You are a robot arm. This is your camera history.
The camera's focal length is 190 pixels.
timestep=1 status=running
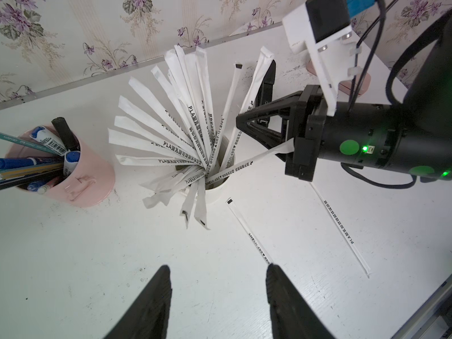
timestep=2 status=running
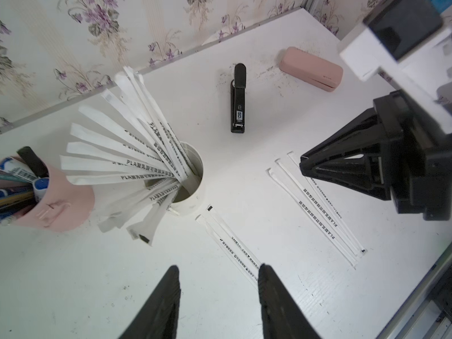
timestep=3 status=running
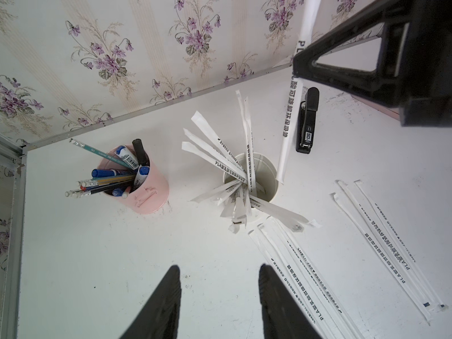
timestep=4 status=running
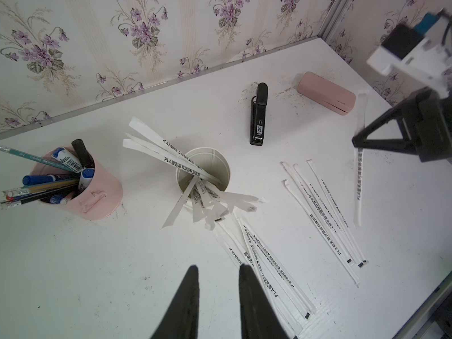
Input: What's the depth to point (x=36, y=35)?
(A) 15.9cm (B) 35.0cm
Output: (B) 35.0cm
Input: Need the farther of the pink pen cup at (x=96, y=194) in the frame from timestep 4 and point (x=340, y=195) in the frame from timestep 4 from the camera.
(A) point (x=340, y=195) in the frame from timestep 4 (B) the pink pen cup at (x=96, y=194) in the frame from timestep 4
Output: (A) point (x=340, y=195) in the frame from timestep 4
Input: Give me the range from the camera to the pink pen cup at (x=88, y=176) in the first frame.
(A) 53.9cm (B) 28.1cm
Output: (B) 28.1cm
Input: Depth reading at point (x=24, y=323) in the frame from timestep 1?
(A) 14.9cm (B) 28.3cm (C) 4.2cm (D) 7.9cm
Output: (B) 28.3cm
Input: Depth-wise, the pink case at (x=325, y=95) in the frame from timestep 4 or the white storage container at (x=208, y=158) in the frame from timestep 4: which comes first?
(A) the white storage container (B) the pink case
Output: (A) the white storage container
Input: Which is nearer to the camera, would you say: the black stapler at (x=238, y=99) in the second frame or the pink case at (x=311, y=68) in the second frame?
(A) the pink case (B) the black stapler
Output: (B) the black stapler
